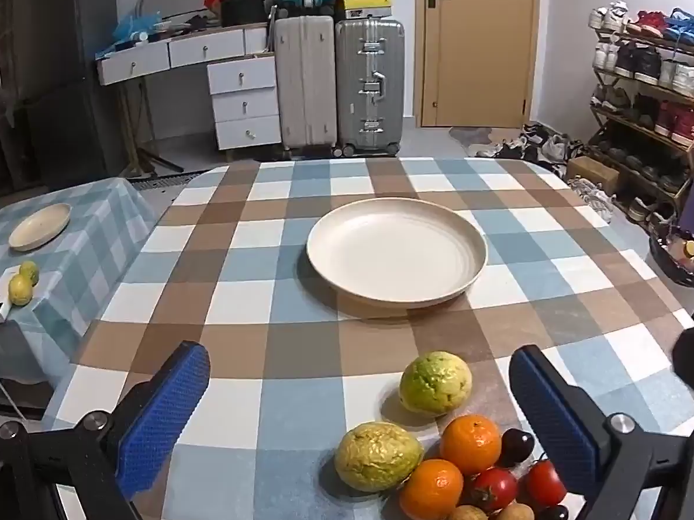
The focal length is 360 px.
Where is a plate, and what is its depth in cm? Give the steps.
Location: (392, 252)
Edges: (307, 243), (485, 260)
Span in the image = sqrt((485 - 307)**2 + (260 - 243)**2) = 179 px
Physical span ~ 19.7 cm
Depth = focal length * physical span / span in the image = 360 * 19.7 / 179 = 39.6 cm
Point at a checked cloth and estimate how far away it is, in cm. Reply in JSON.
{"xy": [249, 506], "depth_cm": 18.2}
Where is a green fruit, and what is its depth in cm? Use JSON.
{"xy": [375, 456], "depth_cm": 18.1}
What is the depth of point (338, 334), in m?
0.318
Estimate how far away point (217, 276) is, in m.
0.386
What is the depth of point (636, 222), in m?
1.352
